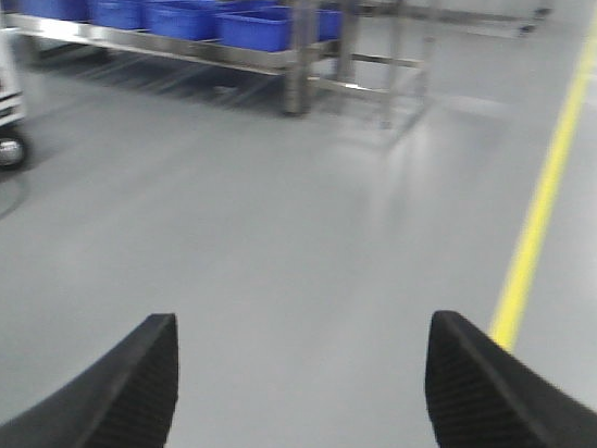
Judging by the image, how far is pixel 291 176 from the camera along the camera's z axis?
92.97 inches

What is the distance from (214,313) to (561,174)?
1687 mm

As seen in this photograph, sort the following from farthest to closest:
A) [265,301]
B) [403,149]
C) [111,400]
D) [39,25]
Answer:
[39,25] → [403,149] → [265,301] → [111,400]

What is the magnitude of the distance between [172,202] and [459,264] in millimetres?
1126

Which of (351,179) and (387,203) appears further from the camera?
(351,179)

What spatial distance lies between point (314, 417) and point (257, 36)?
2.018 m

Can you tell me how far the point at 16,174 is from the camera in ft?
7.738

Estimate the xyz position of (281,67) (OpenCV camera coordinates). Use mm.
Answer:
(-91, -816, 2800)

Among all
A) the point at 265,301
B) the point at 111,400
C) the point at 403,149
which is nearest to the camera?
the point at 111,400

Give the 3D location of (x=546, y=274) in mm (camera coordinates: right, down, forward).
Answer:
(819, 167, 1786)

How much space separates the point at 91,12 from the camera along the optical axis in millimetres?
3188

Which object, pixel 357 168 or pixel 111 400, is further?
pixel 357 168

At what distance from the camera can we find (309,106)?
3.009 metres

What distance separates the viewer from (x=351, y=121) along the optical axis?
2.909 metres

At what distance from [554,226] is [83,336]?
1675 millimetres

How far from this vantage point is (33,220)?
204.5cm

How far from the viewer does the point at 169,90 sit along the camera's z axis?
3.289 metres

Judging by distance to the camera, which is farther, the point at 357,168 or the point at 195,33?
the point at 195,33

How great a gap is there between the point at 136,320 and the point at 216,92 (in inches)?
80.76

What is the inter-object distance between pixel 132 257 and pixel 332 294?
2.302ft

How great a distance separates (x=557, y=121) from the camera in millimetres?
2912

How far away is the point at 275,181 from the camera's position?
232.2cm

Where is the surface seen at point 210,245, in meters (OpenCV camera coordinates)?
(-0.314, 0.076, 1.914)
